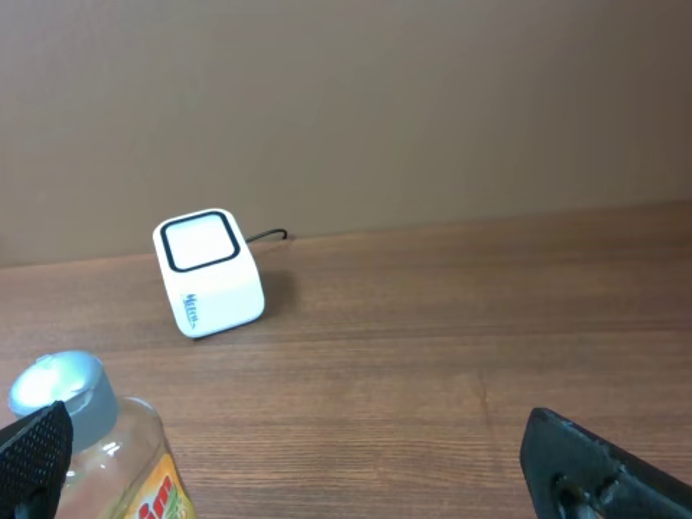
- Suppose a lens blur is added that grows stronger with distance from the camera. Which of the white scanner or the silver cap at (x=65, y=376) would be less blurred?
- The silver cap
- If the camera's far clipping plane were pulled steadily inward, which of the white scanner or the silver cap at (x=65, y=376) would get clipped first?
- The white scanner
